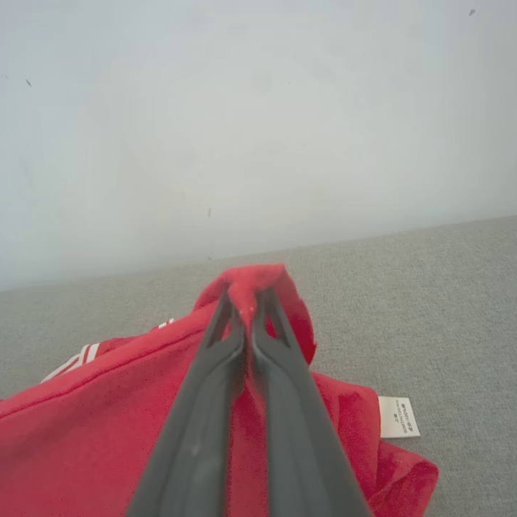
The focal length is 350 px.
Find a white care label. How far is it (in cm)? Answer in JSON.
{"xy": [396, 417], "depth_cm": 24.6}
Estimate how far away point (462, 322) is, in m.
0.299
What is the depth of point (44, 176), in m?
0.559
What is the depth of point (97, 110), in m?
0.491
